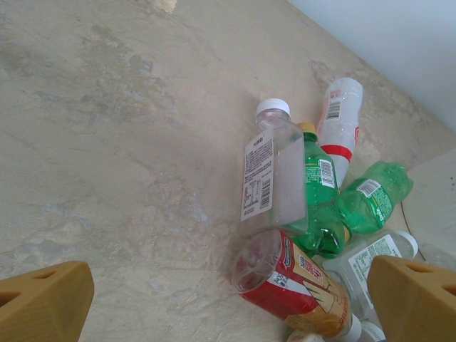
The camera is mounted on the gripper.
Would the green bottle at (366, 203) turn out too wide for fingers spreading to 0.032 metres? True or false?
=> True.
Image-space vertical direction needed to move the red-and-white bottle at (338, 130) onto the green bottle at (366, 203): up or down?
=> Down.
Right or left? Which way must the red-and-white bottle at (338, 130) be moved for it to appear horizontally centred in the photo?
=> Left.
Identify the direction, left or right, in which the green bottle at (366, 203) must move to be horizontally centred in the picture.
=> Left.
